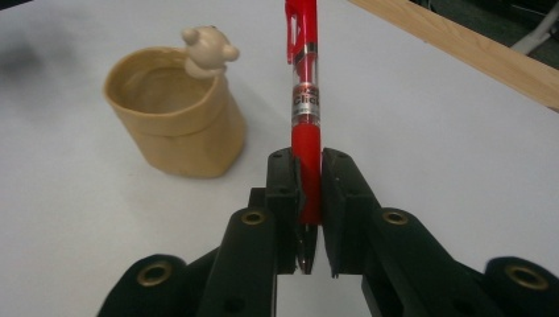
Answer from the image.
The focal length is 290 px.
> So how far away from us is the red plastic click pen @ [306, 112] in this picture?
97 mm.
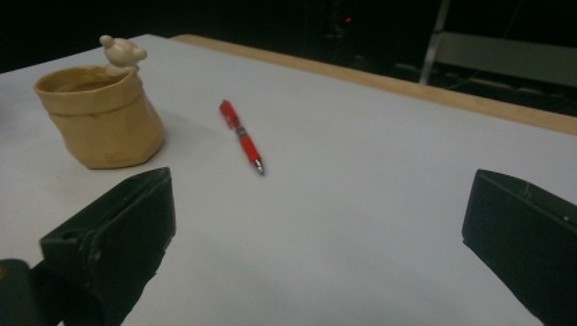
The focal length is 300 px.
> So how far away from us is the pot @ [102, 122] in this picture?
241 mm.
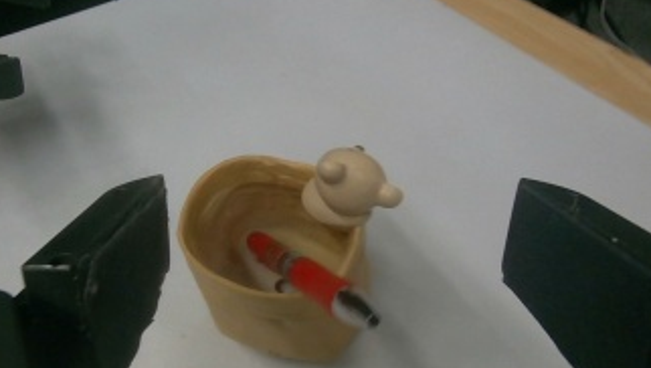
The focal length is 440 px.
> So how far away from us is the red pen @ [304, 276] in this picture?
159 mm.
